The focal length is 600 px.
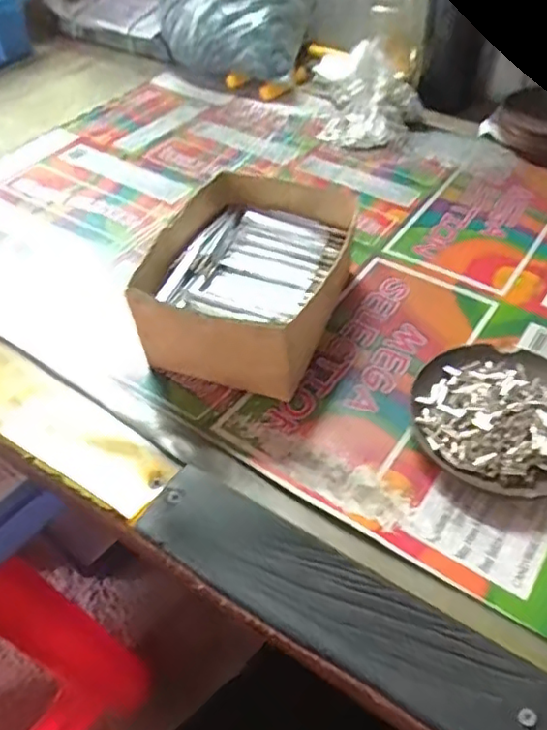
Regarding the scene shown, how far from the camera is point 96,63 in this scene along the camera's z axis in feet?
2.42

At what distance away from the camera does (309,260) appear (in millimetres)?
454

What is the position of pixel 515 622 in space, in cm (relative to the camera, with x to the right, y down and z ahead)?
(12.4, 13.1, 29.9)

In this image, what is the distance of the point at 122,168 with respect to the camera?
609 mm

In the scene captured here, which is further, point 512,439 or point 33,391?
point 33,391

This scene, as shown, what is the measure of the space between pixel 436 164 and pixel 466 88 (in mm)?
140

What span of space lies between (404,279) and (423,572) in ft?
0.80

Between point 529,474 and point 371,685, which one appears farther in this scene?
point 529,474

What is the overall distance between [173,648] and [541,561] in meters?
0.82

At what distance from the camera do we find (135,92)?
712mm

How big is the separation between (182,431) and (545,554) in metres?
0.23

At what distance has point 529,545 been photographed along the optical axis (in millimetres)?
326

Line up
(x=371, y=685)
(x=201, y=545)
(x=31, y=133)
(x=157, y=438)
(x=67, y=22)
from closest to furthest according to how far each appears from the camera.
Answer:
(x=371, y=685) < (x=201, y=545) < (x=157, y=438) < (x=31, y=133) < (x=67, y=22)

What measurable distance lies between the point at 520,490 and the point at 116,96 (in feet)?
2.03

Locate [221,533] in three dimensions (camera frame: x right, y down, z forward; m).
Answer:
(-0.028, 0.093, 0.332)

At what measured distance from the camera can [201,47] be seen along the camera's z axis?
688 millimetres

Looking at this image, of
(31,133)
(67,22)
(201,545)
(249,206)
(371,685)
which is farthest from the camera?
(67,22)

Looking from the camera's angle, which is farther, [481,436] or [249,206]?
[249,206]

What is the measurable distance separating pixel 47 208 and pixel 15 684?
2.377 ft

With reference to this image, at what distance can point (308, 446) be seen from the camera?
1.244 feet

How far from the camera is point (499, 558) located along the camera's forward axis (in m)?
0.32

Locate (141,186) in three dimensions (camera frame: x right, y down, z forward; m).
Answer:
(-0.126, -0.172, 0.592)

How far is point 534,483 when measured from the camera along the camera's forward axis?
339 mm
